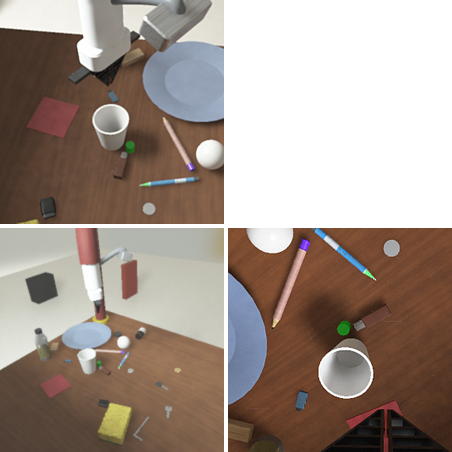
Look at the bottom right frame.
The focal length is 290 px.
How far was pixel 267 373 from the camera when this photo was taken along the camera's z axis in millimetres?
479

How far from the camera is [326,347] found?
0.45 meters

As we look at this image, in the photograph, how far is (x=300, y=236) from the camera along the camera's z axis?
16.29 inches

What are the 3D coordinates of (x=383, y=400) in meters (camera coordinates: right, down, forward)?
(0.071, 0.099, 0.467)

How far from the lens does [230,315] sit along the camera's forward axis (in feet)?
1.49

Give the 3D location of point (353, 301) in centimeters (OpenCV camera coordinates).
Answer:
(2.0, -5.7, 42.9)

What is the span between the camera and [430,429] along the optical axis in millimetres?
471

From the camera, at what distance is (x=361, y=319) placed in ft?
1.38

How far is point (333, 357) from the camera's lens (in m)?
0.43

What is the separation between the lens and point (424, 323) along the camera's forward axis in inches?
16.68

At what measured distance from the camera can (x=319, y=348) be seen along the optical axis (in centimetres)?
45.6
